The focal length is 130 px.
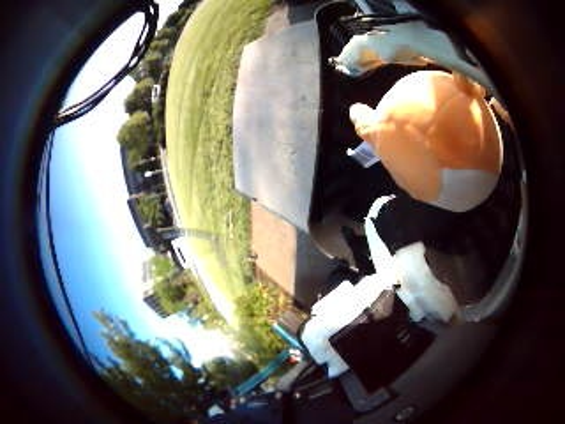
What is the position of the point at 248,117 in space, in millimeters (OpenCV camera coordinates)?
(-106, -290, 368)

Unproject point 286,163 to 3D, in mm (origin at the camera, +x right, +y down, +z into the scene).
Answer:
(14, -119, 341)

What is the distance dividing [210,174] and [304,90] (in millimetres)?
2260

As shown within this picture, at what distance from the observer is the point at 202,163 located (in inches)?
90.21

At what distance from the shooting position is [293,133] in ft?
0.96

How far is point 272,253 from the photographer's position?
1583 millimetres

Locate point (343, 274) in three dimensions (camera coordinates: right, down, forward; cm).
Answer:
(27.5, 29.2, 52.7)

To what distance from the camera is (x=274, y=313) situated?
1602 millimetres

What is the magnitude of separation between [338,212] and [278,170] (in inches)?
8.54

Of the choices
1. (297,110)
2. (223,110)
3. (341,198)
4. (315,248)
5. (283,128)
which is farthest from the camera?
(223,110)

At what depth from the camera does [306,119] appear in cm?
25.9

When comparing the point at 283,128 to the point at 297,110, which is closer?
the point at 297,110

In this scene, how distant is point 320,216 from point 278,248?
134.6 cm

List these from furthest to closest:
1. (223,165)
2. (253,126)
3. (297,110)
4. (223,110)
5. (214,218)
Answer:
(214,218) → (223,165) → (223,110) → (253,126) → (297,110)

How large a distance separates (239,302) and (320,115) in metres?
2.30

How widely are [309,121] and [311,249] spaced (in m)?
1.05

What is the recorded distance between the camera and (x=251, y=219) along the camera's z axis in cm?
164.9

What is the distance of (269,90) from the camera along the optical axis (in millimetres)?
285

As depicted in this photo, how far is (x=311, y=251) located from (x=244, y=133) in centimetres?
103.9

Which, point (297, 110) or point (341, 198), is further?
point (297, 110)

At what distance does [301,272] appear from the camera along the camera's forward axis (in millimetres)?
1343

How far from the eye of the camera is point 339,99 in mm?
131

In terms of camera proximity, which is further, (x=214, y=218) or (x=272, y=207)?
(x=214, y=218)
